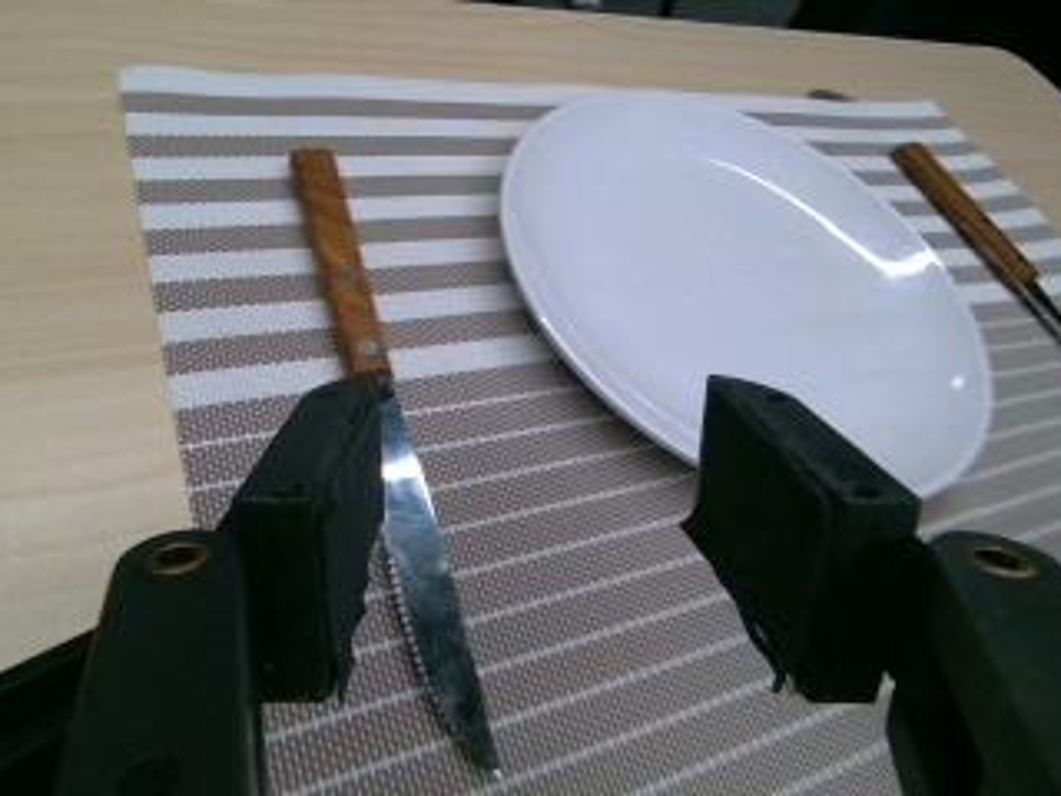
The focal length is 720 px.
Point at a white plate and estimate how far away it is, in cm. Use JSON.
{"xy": [711, 257], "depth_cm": 28.9}
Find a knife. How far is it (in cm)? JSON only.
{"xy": [422, 582], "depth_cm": 18.6}
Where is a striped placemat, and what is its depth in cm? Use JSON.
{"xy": [628, 678], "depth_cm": 18.9}
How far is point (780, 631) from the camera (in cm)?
8.3
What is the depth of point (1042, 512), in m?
0.267
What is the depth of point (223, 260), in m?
0.227
